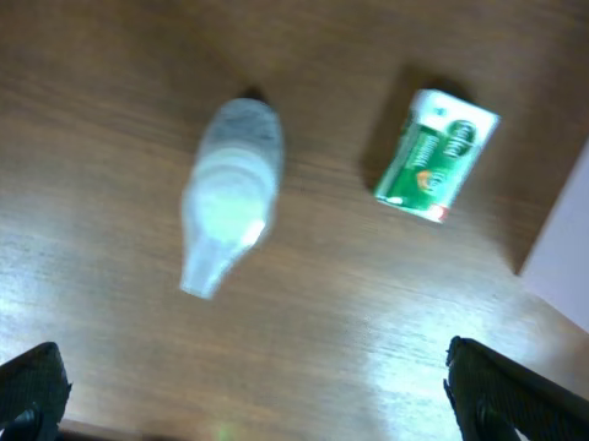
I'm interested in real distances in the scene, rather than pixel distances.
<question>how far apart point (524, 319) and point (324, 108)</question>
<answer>0.269 m.</answer>
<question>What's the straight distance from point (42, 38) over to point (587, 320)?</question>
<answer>0.441 m.</answer>
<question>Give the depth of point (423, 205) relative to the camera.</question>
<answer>0.311 m.</answer>
